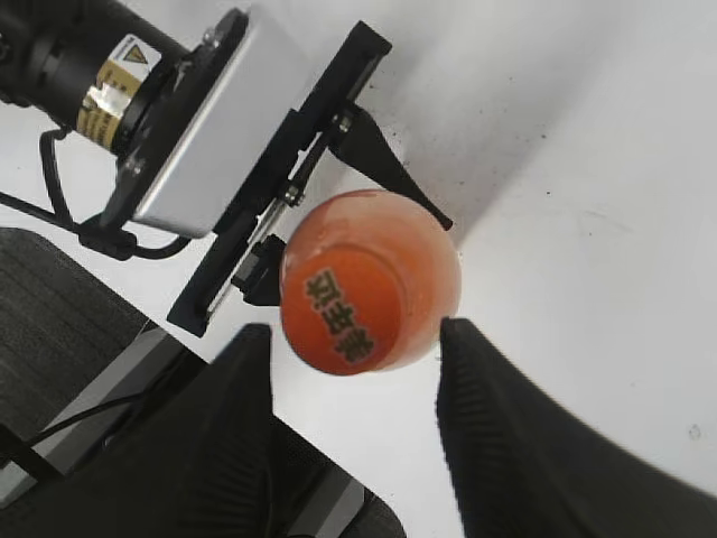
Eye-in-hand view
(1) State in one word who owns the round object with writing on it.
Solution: Unknown
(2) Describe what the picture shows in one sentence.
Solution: A round orange cap-like object with dark writing on top is in view above a pale surface, with a black and silver robotic gripper at the upper left and dark, blurry jaws in the foreground.
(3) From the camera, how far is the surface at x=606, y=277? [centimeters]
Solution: 34.8 cm.
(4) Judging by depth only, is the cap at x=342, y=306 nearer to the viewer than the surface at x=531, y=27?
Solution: Yep.
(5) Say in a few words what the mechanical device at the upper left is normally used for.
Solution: Gripping and moving objects
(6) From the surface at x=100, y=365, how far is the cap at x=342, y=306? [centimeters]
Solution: 119.9 cm.
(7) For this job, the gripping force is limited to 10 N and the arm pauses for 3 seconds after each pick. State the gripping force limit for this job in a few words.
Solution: 10 N
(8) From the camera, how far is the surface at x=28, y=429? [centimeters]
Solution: 120.3 cm.
